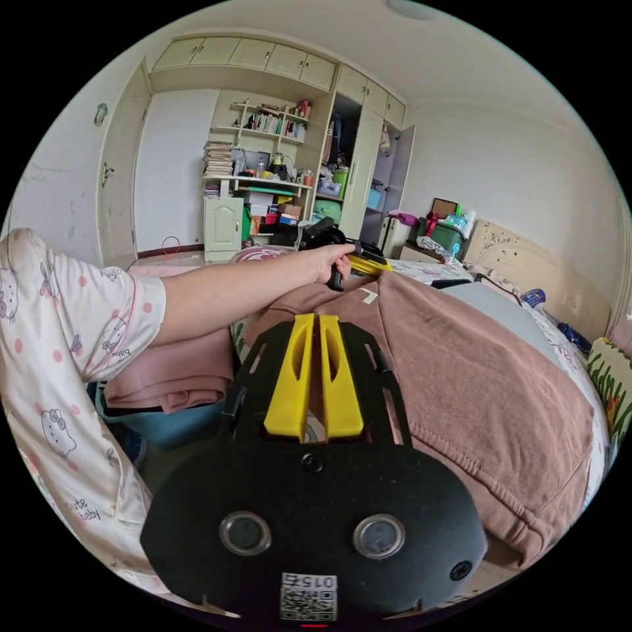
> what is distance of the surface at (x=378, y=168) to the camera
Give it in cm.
289.4 centimeters.
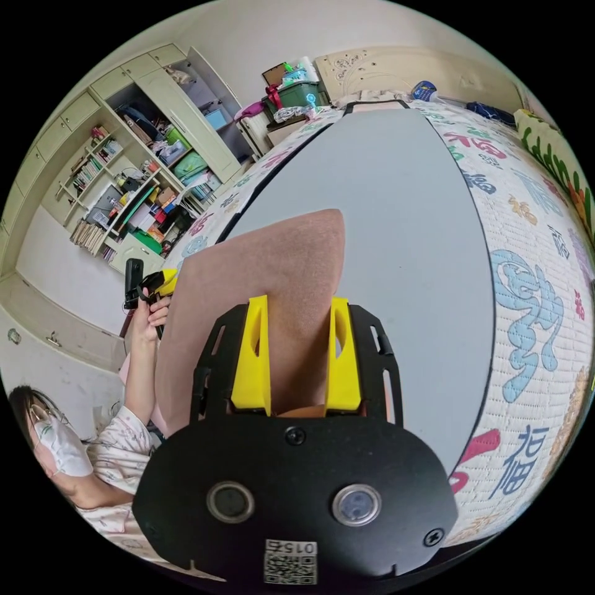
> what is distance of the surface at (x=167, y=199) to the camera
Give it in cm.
208.6 centimeters.
